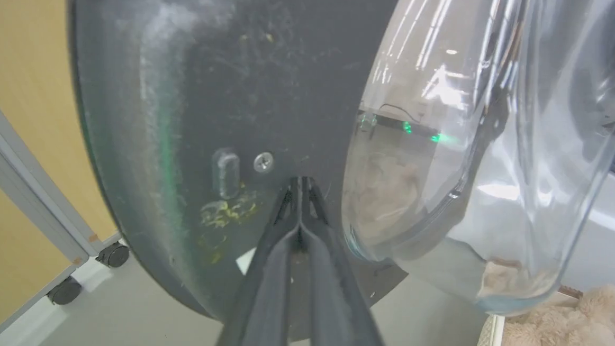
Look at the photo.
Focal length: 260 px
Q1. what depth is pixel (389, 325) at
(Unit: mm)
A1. 529 mm

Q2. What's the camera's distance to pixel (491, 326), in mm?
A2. 403 mm

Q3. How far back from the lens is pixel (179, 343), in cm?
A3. 56 cm

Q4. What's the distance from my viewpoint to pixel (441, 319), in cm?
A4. 52 cm

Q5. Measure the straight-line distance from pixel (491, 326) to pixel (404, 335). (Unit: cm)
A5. 17 cm

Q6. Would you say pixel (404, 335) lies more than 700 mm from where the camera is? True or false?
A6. false

